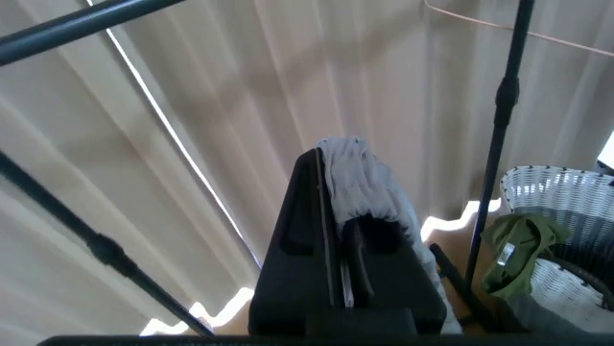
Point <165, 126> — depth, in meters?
0.667
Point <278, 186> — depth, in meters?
0.878
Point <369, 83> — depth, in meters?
0.769
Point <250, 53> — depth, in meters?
0.639
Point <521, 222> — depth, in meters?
0.649
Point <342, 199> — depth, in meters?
0.087
